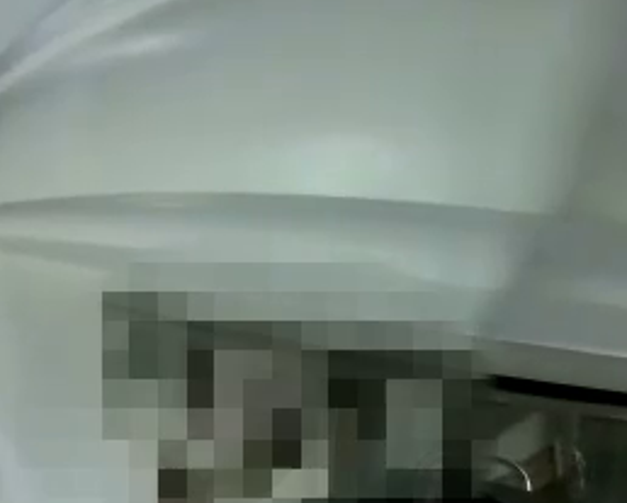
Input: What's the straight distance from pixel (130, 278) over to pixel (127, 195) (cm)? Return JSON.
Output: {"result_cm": 3.8}
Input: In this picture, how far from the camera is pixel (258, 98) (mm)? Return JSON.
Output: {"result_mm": 102}
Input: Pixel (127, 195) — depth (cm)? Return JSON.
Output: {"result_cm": 14.1}
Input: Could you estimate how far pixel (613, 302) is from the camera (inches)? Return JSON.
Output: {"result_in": 2.6}
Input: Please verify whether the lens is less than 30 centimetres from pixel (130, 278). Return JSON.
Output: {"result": true}
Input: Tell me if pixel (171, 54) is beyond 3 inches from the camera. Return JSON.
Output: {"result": true}
